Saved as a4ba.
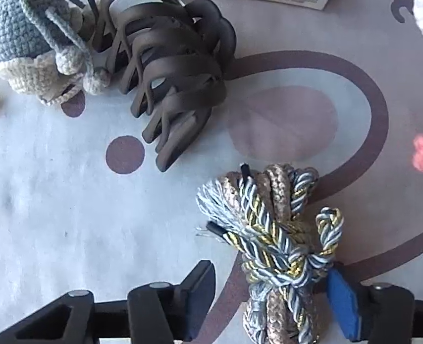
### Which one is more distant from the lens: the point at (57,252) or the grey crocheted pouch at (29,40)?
the point at (57,252)

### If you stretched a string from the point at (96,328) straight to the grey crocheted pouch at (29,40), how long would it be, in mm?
139 mm

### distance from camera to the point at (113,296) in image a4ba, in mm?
180 mm

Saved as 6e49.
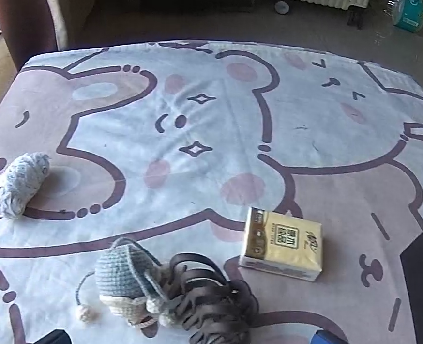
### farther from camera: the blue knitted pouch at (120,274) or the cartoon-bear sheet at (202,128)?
the cartoon-bear sheet

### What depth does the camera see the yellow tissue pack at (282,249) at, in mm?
314 mm

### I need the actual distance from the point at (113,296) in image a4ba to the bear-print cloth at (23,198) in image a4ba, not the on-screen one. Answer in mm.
73 mm

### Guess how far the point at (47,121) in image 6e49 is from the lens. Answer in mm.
460 mm

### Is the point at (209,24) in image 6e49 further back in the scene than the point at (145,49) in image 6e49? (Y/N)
Y

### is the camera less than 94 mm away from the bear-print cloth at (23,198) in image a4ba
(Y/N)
N

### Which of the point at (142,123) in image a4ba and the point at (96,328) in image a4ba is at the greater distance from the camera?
the point at (142,123) in image a4ba

